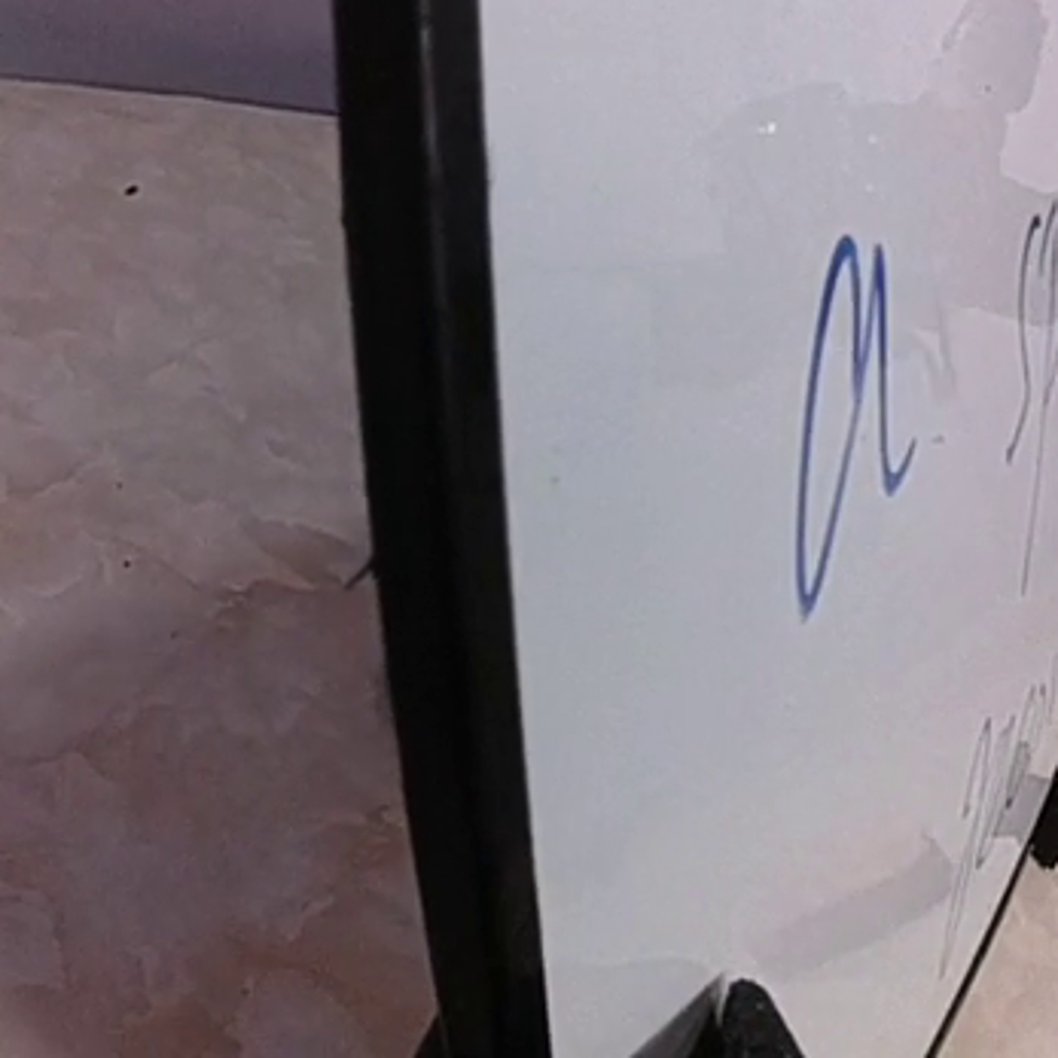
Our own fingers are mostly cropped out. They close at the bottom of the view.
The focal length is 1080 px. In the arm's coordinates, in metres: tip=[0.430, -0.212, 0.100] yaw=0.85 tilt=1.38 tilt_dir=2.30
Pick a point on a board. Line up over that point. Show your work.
Board: pixel (751, 129)
Where the gripper would land: (601, 1031)
Error right in the picture ≈ -0.027 m (measured parallel to the ground, though from here the point appears right of the landing spot)
Error up in the picture ≈ 0.032 m
Picture right, in the arm's axes = (cos(yaw), sin(yaw)) = (cos(0.85), sin(0.85)) = (0.660, 0.751)
Picture up, in the arm's axes = (-sin(yaw), cos(yaw)) = (-0.751, 0.660)
Move = error right × picture right + error up × picture up = -0.027 × (0.660, 0.751) + 0.032 × (-0.751, 0.660) = (-0.042, 0.001) m
New position = tip + move = (0.430, -0.212) + (-0.042, 0.001) = (0.388, -0.211) m
Length of the move = √((-0.042)² + 0.001²) = 0.042 m
Already lined up (within 0.02 m)? 0.042 ≥ 0.02, so no
